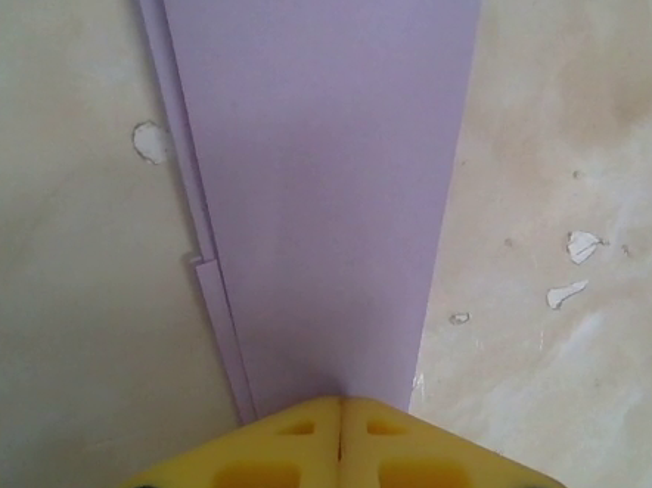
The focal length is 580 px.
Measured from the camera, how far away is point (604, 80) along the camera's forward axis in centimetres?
11.4

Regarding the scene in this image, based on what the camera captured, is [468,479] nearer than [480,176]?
Yes

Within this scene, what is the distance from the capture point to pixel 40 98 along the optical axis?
0.075 m

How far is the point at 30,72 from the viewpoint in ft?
0.245

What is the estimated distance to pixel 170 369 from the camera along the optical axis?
8.6 centimetres

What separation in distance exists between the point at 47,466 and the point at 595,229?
0.343ft

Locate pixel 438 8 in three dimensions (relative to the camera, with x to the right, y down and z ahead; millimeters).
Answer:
(18, -37, 90)

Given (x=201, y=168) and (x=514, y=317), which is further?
(x=514, y=317)

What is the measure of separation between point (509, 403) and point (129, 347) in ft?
0.232

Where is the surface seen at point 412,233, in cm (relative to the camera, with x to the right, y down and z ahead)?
(1.4, -0.2, 9.4)

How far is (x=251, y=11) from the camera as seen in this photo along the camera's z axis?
0.079m

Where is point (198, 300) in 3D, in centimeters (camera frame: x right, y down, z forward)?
(-1.9, 0.8, 8.6)

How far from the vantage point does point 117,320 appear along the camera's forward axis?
3.23 inches

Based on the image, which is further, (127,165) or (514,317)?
(514,317)

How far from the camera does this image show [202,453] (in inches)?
2.93

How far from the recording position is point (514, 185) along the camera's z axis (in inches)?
4.22

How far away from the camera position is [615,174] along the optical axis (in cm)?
11.7

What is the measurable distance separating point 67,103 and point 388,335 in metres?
0.059

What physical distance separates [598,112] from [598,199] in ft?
0.057

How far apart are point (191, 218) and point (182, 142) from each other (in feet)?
0.037

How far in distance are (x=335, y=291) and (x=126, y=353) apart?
0.032m
